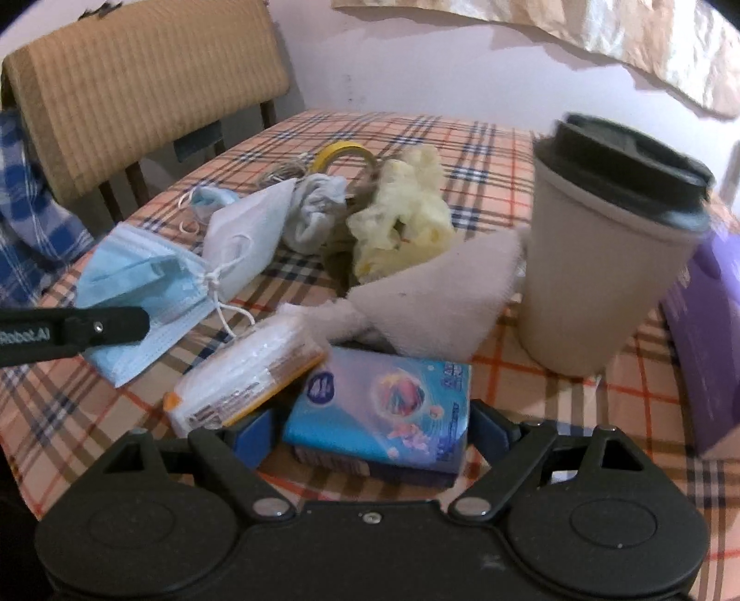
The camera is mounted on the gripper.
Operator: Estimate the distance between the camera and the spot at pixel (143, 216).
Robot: About 32.0 centimeters
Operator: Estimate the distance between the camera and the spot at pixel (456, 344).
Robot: About 15.6 centimeters
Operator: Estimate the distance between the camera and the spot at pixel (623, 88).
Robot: About 60.2 centimeters
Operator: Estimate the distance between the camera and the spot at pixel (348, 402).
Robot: About 12.5 centimeters
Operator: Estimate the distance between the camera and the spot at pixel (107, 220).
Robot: About 97.3 centimeters
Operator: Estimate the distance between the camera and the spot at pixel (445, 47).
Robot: About 75.3 centimeters
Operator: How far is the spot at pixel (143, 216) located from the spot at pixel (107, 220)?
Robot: About 102.3 centimeters
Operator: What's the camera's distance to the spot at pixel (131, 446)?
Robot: About 7.0 centimeters
